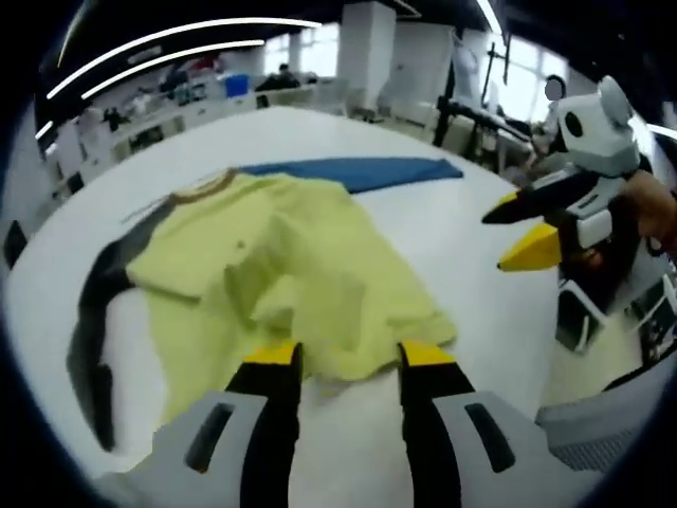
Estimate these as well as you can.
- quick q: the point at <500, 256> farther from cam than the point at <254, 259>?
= yes
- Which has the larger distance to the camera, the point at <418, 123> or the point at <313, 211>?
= point at <418, 123>
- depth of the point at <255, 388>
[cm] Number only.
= 6.9
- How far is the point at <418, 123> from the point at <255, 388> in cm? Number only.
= 480.2
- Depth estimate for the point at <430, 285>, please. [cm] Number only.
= 20.5
